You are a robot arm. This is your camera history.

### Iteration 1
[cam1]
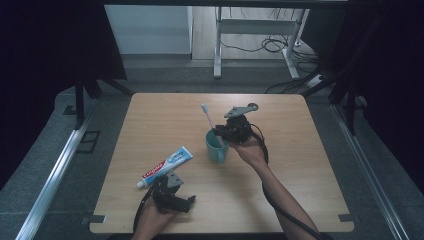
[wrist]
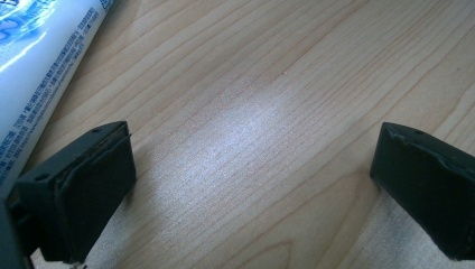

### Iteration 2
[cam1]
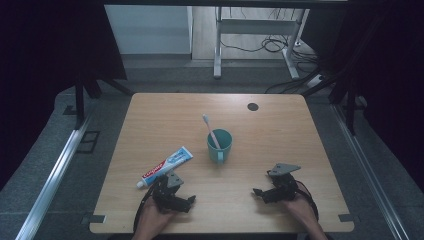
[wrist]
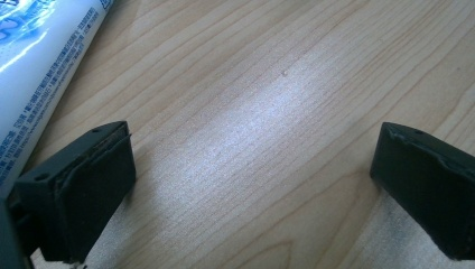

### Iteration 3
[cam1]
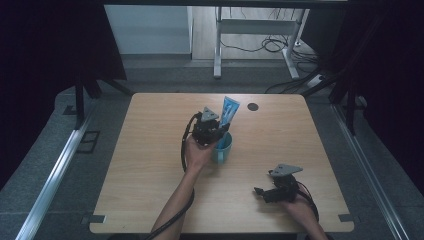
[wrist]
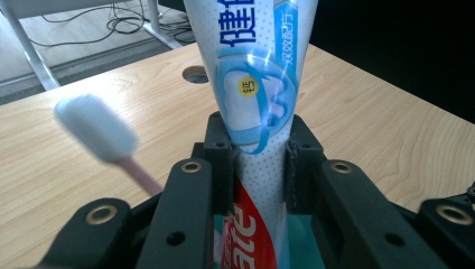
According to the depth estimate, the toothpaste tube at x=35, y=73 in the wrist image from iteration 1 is 91 millimeters from the camera.
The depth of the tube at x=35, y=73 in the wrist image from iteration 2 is 91 millimeters.
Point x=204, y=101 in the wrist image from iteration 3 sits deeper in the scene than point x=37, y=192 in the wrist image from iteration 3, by 112 millimeters.
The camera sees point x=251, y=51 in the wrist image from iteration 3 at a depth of 75 millimeters.
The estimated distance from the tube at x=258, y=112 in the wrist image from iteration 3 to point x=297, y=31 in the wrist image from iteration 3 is 28 millimeters.
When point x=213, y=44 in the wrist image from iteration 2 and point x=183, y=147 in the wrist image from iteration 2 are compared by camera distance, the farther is point x=213, y=44 in the wrist image from iteration 2.
